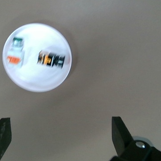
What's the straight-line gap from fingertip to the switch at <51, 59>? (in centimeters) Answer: 28.6
